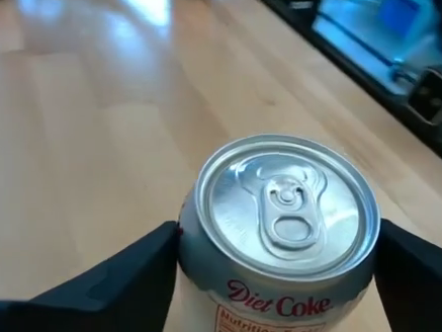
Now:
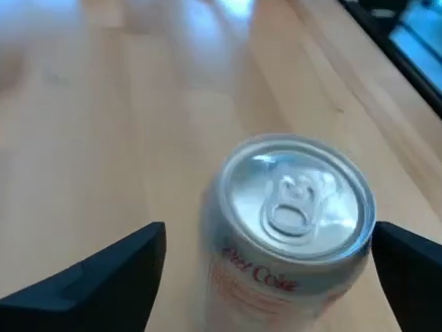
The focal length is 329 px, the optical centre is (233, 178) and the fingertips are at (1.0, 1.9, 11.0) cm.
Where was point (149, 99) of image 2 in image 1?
[65, 124]
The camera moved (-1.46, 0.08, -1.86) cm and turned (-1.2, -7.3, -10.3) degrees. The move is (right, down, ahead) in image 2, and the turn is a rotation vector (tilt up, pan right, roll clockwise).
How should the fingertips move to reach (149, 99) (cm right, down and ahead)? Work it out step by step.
In image 1: (65, 124)
Lens distortion: small
With the camera's turn undone = (65, 124) rotated by (1.2, 7.3, 10.3) degrees = (126, 96)
Shift in x = 126 − 149 = -23 px
Pixels from centre = 126 − 233 = -107 px
Depth = (focal length × move right − pixels from centre × move ahead) ÷ shift = (329 × (-1.46) − (-107) × (-1.86)) ÷ (-23) = (-480.34 − 199.02) ÷ (-23) = -679.36 ÷ (-23) = 29.5 cm
Right of the camera = (x − centre x) × depth ÷ focal length = (149 − 233) × 29.5 ÷ 329 = -7.5 cm
Down from the camera = (y − centre y) × depth ÷ focal length = (99 − 178) × 29.5 ÷ 329 = -7.1 cm
From the fingertips = (right, down, depth) − fingertips = (-7.5, -7.1, 29.5) − (1.0, 1.9, 11.0) = (-8.5, -9.0, 18.5) cm
Between the fingers? no
